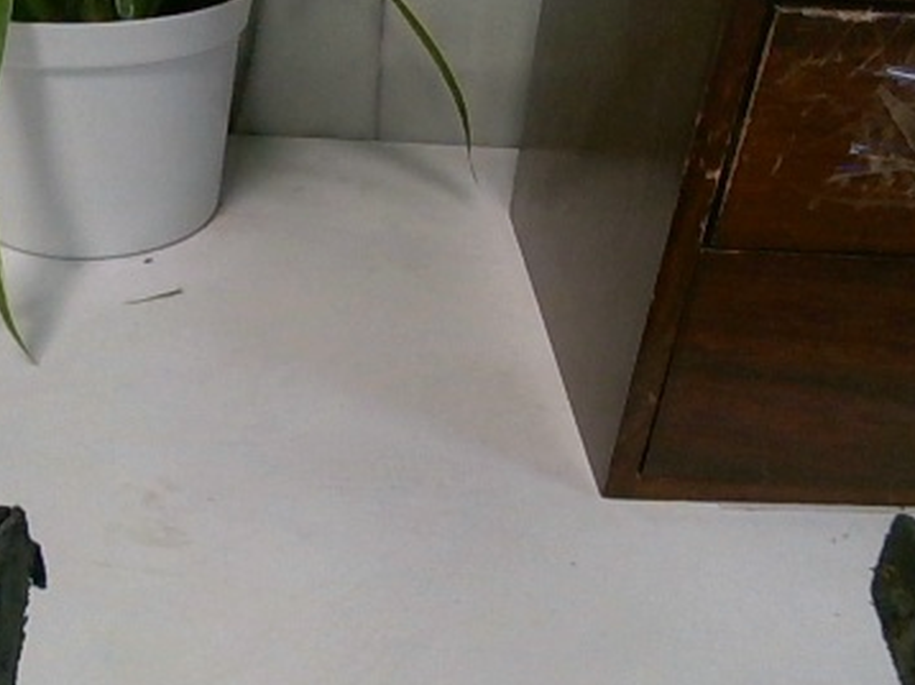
The distance separating the drawer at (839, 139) from the fingertips is 10.5 inches.
